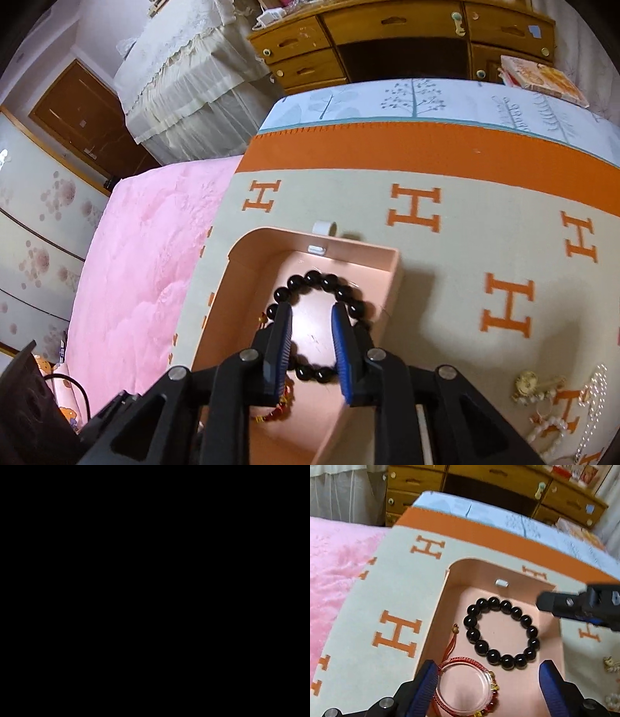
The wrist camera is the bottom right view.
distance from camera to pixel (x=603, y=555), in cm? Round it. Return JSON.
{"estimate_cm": 47}
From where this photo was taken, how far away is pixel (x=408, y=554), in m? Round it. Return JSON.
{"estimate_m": 0.28}
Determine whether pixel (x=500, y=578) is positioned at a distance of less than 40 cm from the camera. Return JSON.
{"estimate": true}
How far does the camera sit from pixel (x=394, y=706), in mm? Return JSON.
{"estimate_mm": 70}
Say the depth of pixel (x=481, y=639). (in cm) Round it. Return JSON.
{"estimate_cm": 20}
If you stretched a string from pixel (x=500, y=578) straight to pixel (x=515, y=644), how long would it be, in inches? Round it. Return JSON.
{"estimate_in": 3}
